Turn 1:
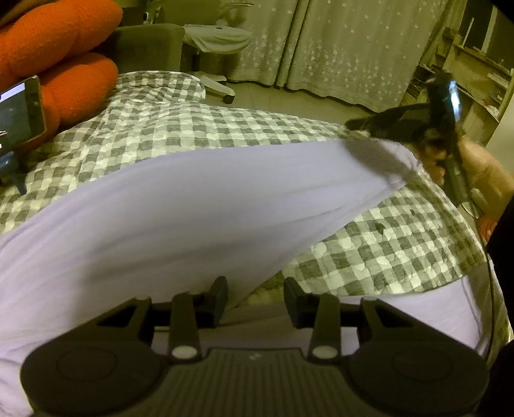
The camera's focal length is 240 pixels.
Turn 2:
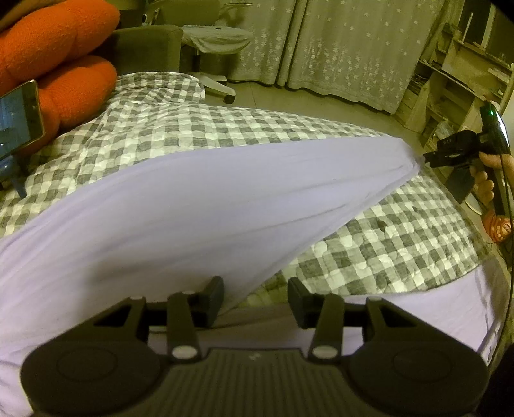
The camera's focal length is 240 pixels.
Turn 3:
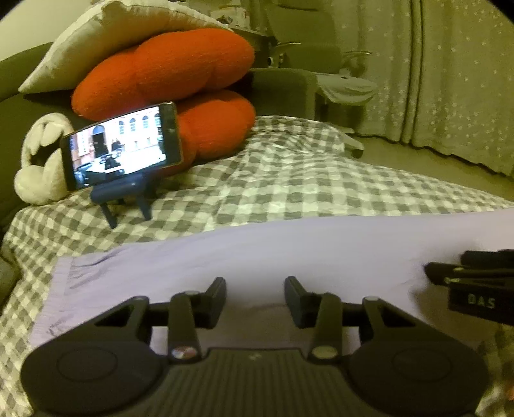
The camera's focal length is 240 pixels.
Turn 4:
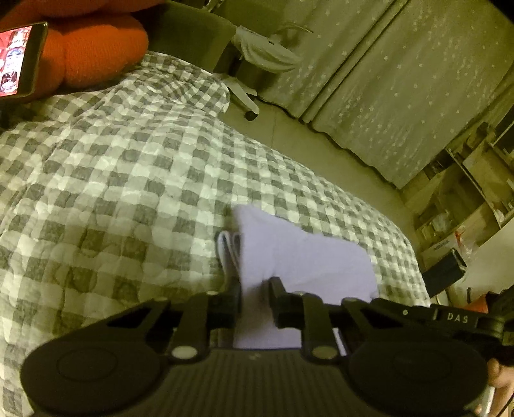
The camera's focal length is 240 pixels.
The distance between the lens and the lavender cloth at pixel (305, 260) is 20.0 cm.
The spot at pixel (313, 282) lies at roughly 19.1 cm from the camera.
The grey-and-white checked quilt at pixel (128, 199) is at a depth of 17.5 cm.
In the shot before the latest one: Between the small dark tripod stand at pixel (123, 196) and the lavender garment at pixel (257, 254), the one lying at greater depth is the small dark tripod stand.
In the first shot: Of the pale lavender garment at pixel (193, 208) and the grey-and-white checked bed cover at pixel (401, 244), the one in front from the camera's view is the pale lavender garment.
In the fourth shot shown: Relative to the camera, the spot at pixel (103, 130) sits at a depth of 19.8 cm.
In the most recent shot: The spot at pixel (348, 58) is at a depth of 128.6 cm.
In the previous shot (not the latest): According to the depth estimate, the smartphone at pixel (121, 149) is 24.4 cm from the camera.
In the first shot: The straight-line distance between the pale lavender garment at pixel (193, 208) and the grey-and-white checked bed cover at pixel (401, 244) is 22.7 cm.
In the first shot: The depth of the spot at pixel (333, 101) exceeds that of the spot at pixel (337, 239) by 156.9 cm.
